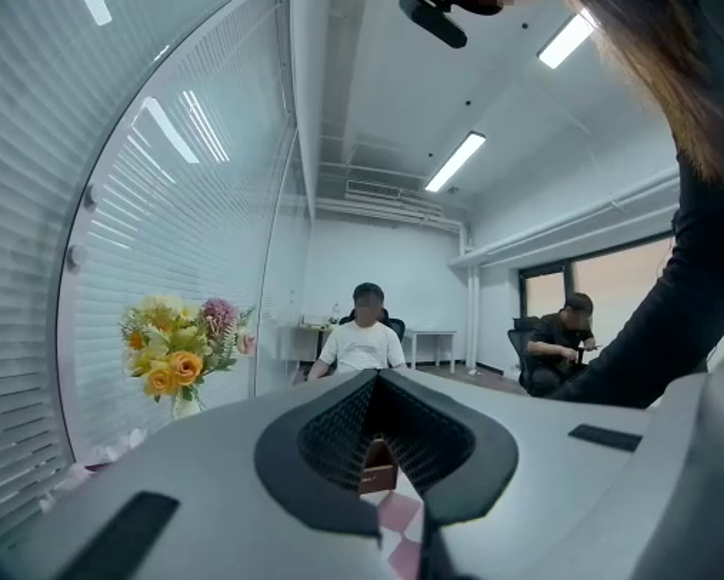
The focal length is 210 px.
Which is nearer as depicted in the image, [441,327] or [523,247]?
[523,247]

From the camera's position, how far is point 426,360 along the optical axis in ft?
12.104

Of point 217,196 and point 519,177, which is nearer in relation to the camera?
point 217,196

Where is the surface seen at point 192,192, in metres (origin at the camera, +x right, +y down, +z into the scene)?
(-0.472, -0.256, 0.472)

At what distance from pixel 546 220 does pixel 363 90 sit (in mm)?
2786

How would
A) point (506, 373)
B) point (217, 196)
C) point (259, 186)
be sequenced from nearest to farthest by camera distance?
point (217, 196) < point (259, 186) < point (506, 373)

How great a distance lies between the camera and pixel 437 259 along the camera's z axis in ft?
12.658

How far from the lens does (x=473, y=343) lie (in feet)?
11.979

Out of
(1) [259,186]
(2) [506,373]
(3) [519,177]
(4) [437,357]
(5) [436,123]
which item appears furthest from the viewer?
(4) [437,357]

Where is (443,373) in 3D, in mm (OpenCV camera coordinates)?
(1335, 1416, 3372)

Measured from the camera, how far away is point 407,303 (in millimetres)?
3692

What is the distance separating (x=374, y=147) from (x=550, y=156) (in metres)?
2.505

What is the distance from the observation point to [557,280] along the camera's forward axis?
2495 millimetres

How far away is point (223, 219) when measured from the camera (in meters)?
0.689

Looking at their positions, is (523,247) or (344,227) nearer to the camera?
(523,247)

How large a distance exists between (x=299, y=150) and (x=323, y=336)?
103.95 inches

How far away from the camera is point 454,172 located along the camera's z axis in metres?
2.322

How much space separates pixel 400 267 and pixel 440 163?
1868mm

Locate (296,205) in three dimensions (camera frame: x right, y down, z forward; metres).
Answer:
(-0.662, -0.835, 1.996)

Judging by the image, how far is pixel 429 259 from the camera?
150.73 inches

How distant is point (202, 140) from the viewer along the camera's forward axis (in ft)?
1.450

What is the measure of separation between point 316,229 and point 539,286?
3.815 m

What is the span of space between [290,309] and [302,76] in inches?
83.74
